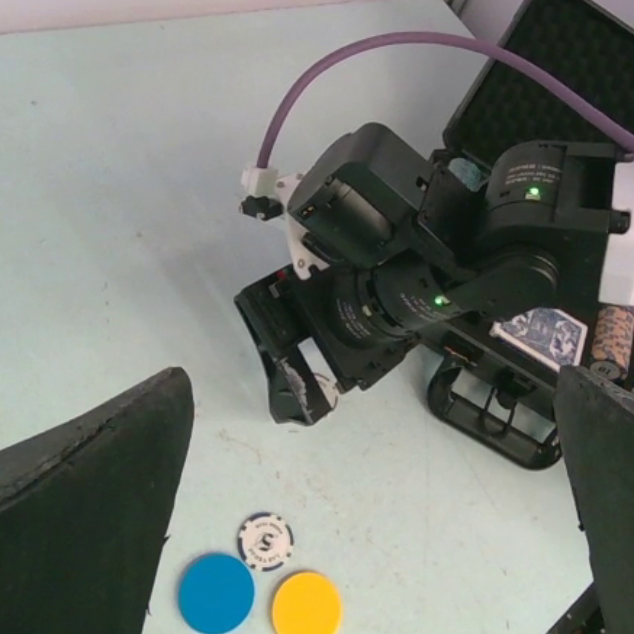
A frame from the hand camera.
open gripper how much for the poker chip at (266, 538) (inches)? About 1.6 in.
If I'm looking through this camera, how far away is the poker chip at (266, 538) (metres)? I'd estimate 0.447 m.
